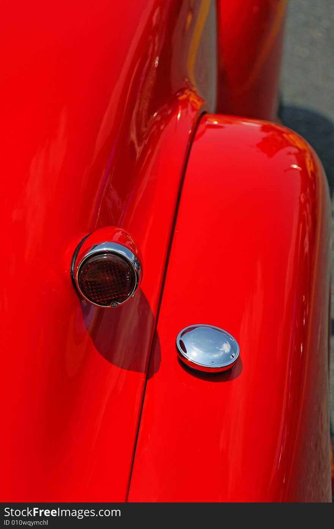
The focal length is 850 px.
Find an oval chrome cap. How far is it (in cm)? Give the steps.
Pixel: (207, 348)
Opposite edges: (176, 340), (238, 356)
Size in the image = √((238 - 176)² + (356 - 340)²) = 64 px
Real size ≈ 7.8 cm
Depth = focal length × real size / size in the image = 850 × 7.8 / 64 = 103.6 cm
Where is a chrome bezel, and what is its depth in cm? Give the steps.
Pixel: (115, 251)
Opposite edges: (100, 243), (127, 301)
Size in the image = √((127 - 100)² + (301 - 243)²) = 64 px
Real size ≈ 7.3 cm
Depth = focal length × real size / size in the image = 850 × 7.3 / 64 = 97.0 cm
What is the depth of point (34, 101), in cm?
106.2
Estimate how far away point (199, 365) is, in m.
1.023
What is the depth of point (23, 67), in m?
1.077
